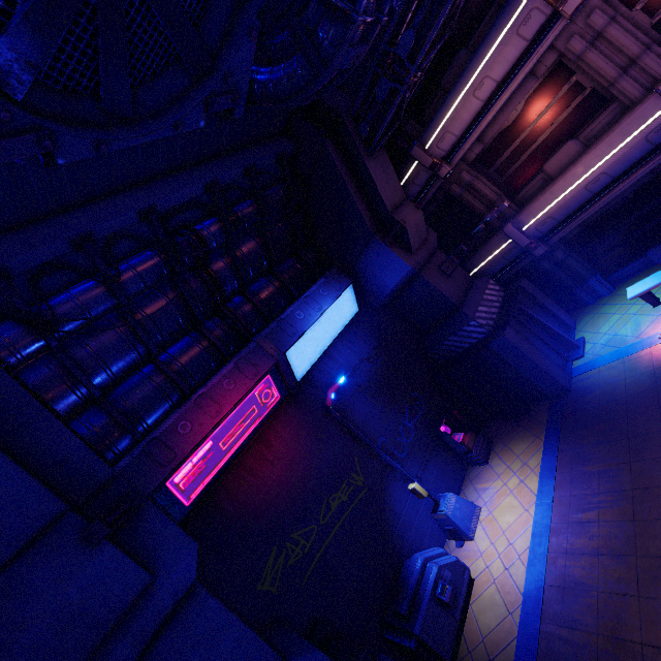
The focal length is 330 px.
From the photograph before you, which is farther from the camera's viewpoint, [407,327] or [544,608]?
[407,327]

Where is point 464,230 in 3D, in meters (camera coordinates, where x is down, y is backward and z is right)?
(-4.41, -14.63, 5.92)

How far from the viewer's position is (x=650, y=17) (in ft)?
28.9

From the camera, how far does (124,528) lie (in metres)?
5.25

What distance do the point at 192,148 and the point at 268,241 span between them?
11.5 feet

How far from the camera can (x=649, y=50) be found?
888 cm

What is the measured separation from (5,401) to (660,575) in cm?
1094

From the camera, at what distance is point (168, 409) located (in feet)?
29.0

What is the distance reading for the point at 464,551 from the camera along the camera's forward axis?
383 inches

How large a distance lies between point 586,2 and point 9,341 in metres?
15.9

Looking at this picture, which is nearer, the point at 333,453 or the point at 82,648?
the point at 82,648

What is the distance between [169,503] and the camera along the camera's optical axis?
7820mm

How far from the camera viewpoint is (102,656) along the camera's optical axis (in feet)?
14.8

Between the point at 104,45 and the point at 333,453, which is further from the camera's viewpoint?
the point at 333,453

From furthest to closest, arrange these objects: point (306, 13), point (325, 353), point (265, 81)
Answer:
point (325, 353) → point (265, 81) → point (306, 13)

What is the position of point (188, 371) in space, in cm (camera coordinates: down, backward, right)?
(113, -916, -394)

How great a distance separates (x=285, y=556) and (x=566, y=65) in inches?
647

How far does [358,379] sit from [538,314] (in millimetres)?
7308

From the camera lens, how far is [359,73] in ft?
41.1

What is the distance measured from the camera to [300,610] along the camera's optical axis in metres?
8.24

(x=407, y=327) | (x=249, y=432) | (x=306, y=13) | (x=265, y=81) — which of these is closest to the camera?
(x=306, y=13)

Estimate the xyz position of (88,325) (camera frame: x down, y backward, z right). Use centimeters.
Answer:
(-10, -714, -523)

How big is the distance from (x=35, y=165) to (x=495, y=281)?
14.9m
